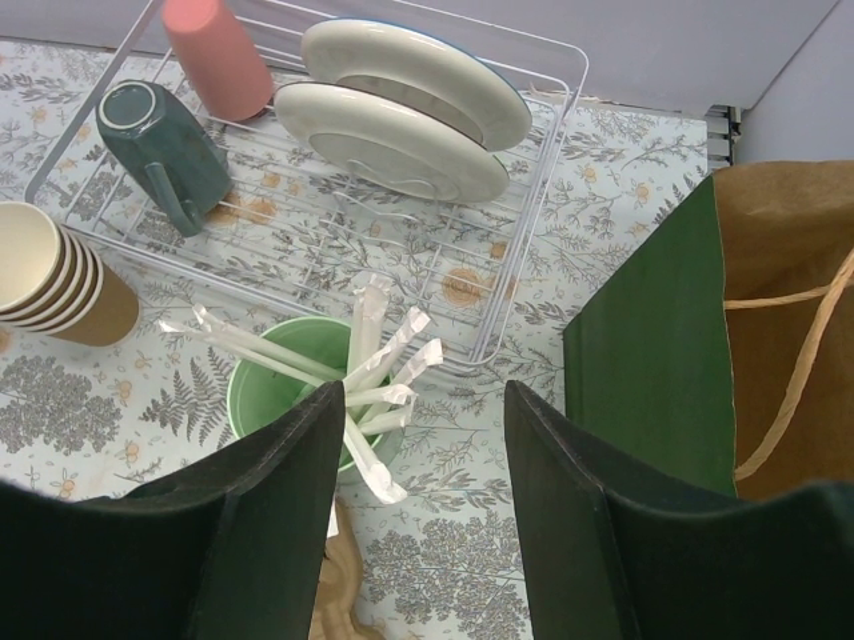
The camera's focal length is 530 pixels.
The paper cup near 31,239 sits 0.376 meters from the gripper's fingertips.
